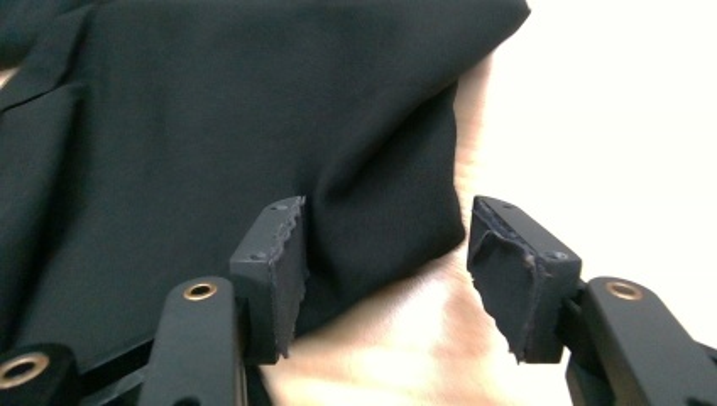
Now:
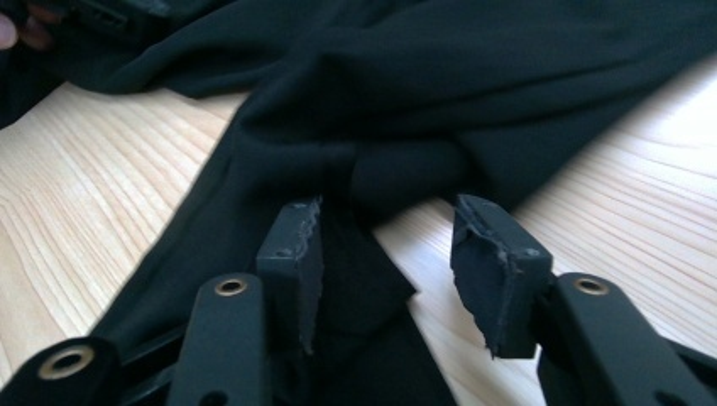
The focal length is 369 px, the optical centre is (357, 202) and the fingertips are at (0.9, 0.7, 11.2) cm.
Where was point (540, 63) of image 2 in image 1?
[223, 0]
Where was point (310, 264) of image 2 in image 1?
out of view
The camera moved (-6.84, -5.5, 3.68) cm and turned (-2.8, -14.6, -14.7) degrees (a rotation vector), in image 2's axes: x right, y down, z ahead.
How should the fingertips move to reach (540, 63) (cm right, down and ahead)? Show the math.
Match in image 1: (223, 0)
Lens distortion: small
Without the rotation = (223, 0) rotated by (2.8, 14.6, 14.7) degrees = (375, -31)
Parallax in x = 375 - 540 = -165 px
Pixels from centre = 375 - 357 = 18 px
Depth = (focal length * move right - pixels from centre * move ahead) / parallax = (369 * (-6.84) - 18 * 3.68) / (-165) = (-2523.96 - 66.24) / (-165) = -2590.2 / (-165) = 15.7 cm
Right of the camera = (x - centre x) * depth / focal length = (540 - 357) * 15.7 / 369 = 7.8 cm
Down from the camera = (y - centre y) * depth / focal length = (63 - 202) * 15.7 / 369 = -5.9 cm
From the fingertips = (right, down, depth) - fingertips = (7.8, -5.9, 15.7) - (0.9, 0.7, 11.2) = (6.9, -6.6, 4.5) cm
Between the fingers? no
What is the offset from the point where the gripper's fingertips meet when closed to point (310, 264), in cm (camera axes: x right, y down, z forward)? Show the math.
Match in image 1: out of view, so can't triangulate
Depth ≈ 8.3 cm
Right of the camera = (x - centre x) * depth / focal length = (310 - 357) * 8.3 / 369 = -1.1 cm
Down from the camera = (y - centre y) * depth / focal length = (264 - 202) * 8.3 / 369 = 1.4 cm
From the fingertips = (right, down, depth) - fingertips = (-1.1, 1.4, 8.3) - (0.9, 0.7, 11.2) = (-2.0, 0.7, -2.9) cm
Between the fingers? maybe
